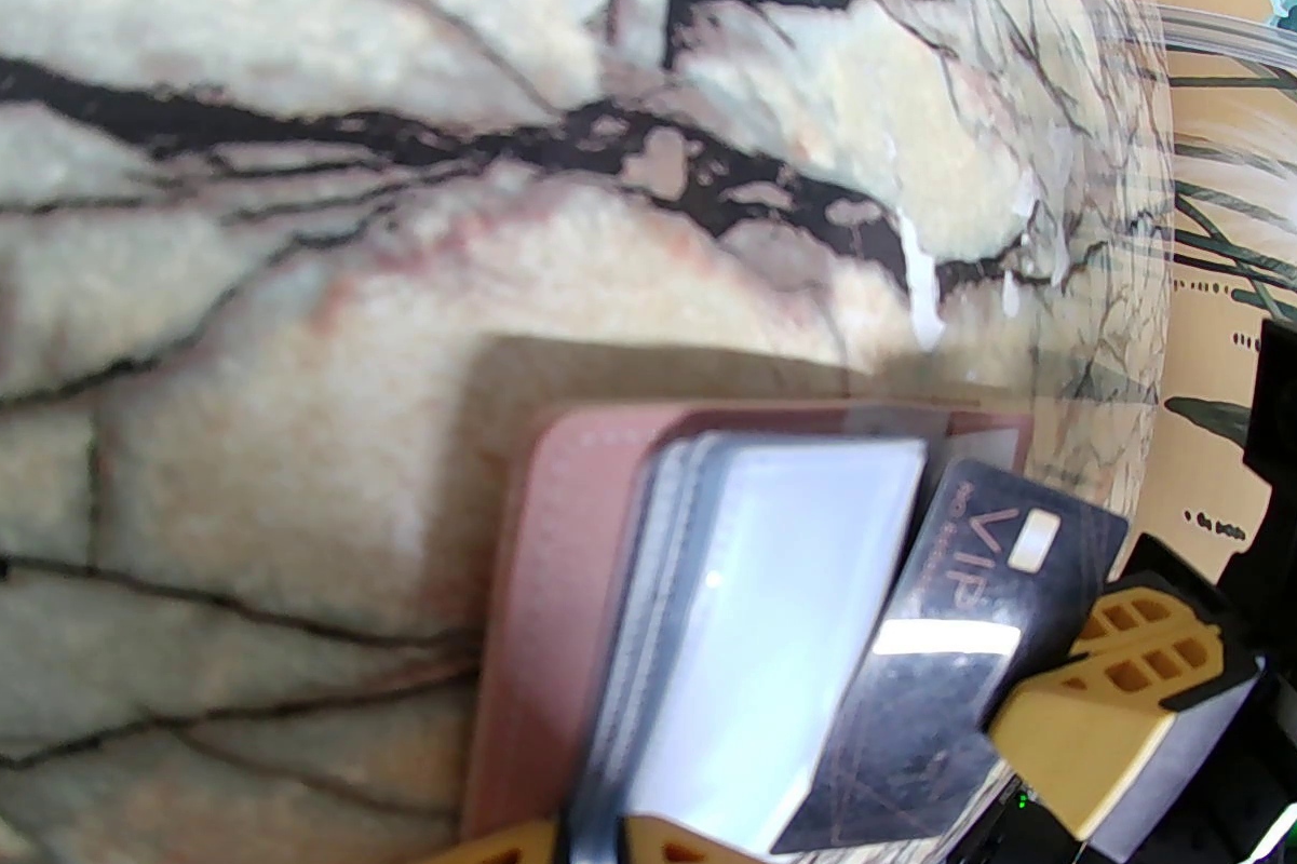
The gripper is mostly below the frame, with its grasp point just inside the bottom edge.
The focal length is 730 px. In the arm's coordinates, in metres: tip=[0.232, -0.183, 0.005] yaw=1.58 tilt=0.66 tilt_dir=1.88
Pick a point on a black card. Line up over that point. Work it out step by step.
Black card: pixel (1008, 566)
Spot straight below the gripper: (554, 816)
Gap right in the picture ≈ 0.077 m
Gap up in the picture ≈ 0.026 m
Picture right, in the arm's axes = (cos(yaw), sin(yaw)) = (cos(1.58), sin(1.58)) = (-0.009, 1.000)
Picture up, in the arm's axes = (-sin(yaw), cos(yaw)) = (-1.000, -0.009)
Move = gap right · picture right + gap up · picture up = 0.077 · (-0.009, 1.000) + 0.026 · (-1.000, -0.009) = (-0.027, 0.077) m
Target = tip + move = (0.232, -0.183) + (-0.027, 0.077) = (0.205, -0.106) m
Distance to move = √((-0.027)² + 0.077²) = 0.082 m
Lined up to begin with (within 0.02 m)? 0.082 ≥ 0.02, so no
